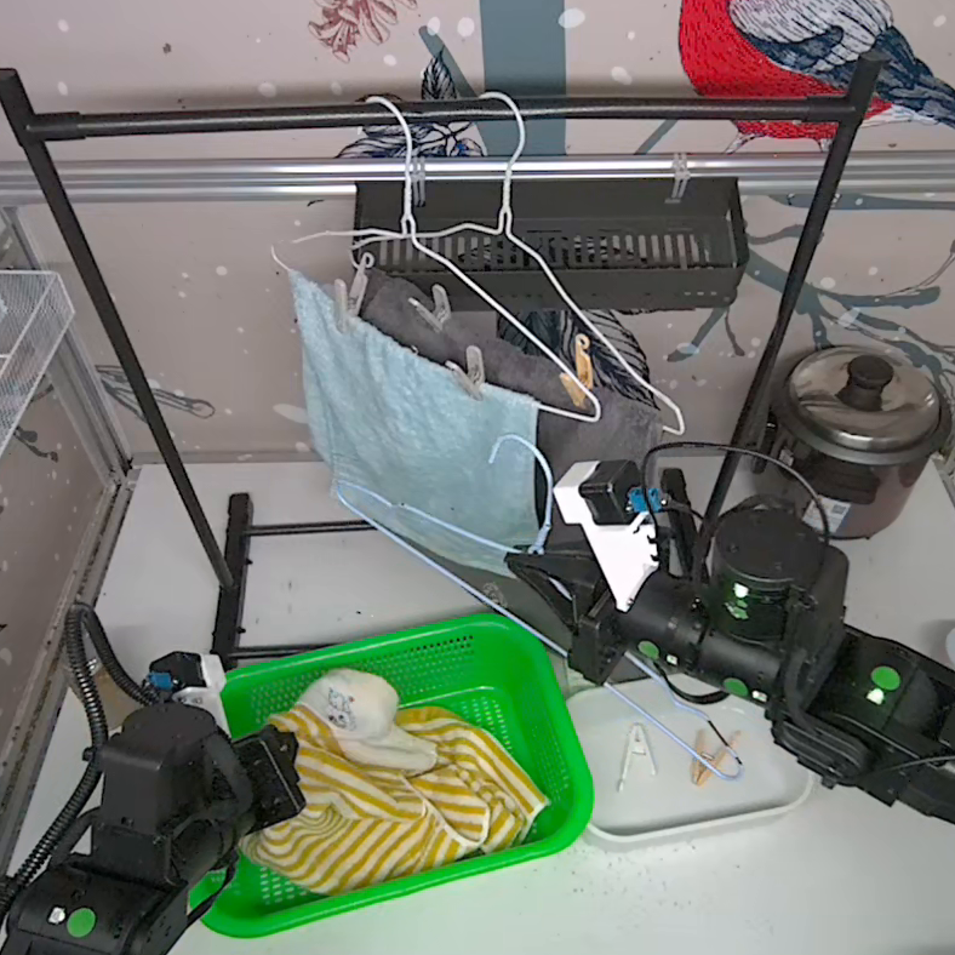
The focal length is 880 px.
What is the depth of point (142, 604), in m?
1.086
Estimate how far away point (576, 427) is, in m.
0.772
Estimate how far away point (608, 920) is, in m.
0.847
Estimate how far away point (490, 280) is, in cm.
71.7
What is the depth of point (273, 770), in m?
0.649
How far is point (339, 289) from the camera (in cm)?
80.8
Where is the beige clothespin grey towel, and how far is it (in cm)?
(436, 318), 81.8 cm
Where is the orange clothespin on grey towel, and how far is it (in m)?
(581, 354), 0.744 m
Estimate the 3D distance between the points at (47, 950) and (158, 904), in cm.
5.9
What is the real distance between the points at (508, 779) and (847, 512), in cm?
51.5
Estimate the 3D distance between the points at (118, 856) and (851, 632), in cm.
46.8
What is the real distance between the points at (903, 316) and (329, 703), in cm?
85.0
